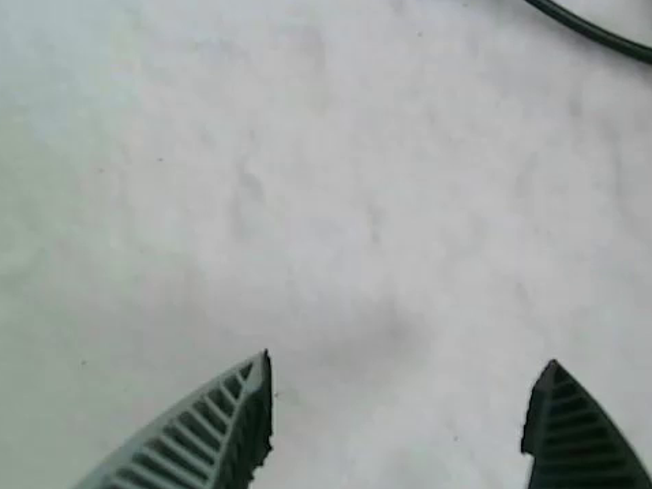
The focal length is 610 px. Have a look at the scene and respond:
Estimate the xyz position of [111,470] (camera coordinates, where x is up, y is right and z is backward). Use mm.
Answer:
(-33, -32, -90)

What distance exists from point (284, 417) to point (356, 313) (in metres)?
0.034

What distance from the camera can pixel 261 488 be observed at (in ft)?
0.530

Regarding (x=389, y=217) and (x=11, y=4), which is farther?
(x=11, y=4)

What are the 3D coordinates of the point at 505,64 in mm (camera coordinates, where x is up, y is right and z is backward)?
(47, 47, -164)

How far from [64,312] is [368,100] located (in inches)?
4.11

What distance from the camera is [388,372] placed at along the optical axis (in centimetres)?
16.0

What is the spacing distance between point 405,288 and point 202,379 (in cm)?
6.0

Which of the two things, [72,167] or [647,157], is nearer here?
[647,157]

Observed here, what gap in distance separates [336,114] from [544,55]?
56 mm

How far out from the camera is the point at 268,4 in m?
0.175

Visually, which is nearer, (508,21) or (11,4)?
(508,21)

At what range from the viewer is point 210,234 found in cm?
17.1

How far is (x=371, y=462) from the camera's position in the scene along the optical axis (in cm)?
15.8

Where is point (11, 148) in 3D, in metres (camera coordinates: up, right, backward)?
(0.029, -0.094, -0.182)

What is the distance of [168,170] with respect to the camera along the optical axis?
6.87 inches

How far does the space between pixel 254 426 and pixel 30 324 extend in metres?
0.098

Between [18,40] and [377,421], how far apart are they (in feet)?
0.502

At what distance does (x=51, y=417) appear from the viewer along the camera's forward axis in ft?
0.565

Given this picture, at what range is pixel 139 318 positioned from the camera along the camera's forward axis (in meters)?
0.171

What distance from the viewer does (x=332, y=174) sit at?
0.167 m
